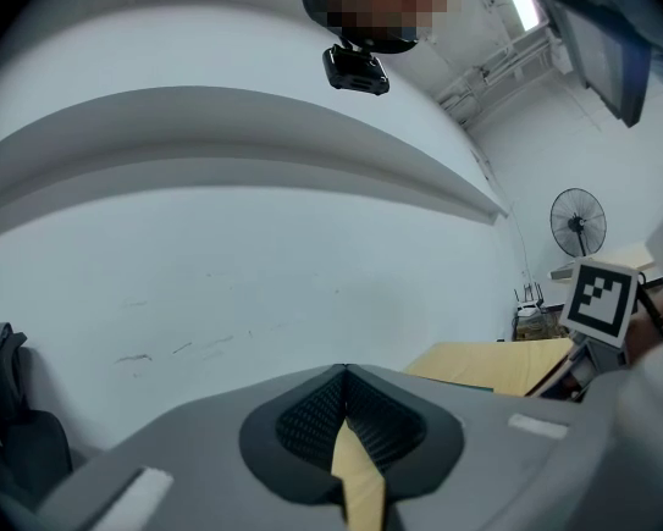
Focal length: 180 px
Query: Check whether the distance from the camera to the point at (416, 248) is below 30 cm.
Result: No
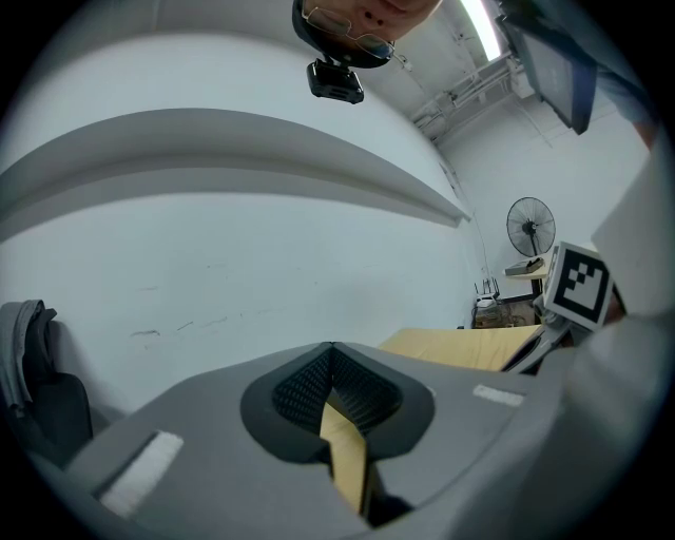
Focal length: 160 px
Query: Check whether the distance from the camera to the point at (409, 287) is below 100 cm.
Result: Yes
